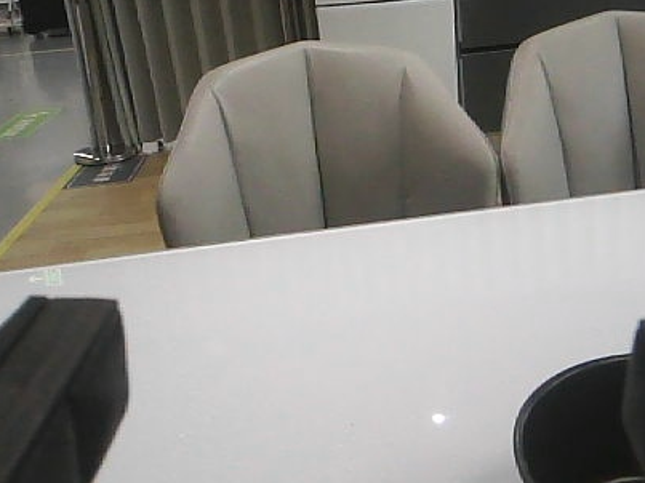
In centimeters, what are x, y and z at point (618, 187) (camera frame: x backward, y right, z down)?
(-122.5, 47.3, -8.5)

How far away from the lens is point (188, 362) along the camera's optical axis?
0.70m

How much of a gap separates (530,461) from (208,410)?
28.3 cm

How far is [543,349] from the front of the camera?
2.126ft

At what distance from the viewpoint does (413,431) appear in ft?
1.87

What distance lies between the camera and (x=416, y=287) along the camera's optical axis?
77.8cm

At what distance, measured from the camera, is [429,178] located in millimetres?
1156

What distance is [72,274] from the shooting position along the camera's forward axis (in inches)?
34.84

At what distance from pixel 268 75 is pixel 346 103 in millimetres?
126

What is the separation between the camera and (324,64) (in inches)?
47.53

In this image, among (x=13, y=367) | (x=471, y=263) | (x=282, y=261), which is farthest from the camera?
(x=282, y=261)

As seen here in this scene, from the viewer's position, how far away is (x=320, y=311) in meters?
0.75

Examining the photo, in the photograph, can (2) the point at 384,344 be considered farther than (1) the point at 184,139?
No

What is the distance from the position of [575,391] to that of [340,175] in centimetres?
78.7

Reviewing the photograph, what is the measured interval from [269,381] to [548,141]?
69.2 centimetres

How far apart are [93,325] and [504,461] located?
466 mm

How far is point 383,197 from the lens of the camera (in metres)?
1.20

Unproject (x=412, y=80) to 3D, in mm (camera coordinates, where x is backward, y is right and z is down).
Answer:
(-1173, 136, -244)

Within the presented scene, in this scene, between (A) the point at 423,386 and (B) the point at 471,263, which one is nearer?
(A) the point at 423,386

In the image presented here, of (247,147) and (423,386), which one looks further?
(247,147)

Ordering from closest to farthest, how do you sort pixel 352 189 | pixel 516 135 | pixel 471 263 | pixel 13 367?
pixel 13 367 → pixel 471 263 → pixel 516 135 → pixel 352 189

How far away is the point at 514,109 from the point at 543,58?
110 mm

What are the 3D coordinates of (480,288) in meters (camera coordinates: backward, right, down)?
(-0.758, 0.154, 0.046)
